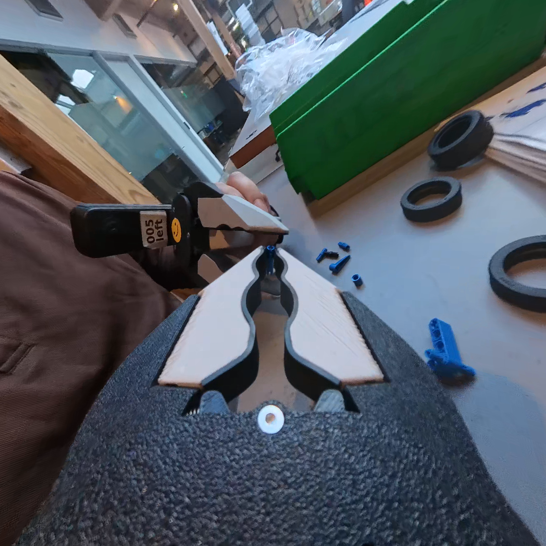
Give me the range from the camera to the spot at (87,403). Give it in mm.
approximately 211 mm
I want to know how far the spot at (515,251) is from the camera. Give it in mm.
approximately 131 mm
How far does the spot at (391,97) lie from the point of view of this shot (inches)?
approximately 10 in
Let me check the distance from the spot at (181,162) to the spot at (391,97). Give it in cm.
approximately 473 cm
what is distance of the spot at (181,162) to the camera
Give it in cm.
approximately 420 cm
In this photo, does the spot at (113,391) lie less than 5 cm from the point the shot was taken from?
no
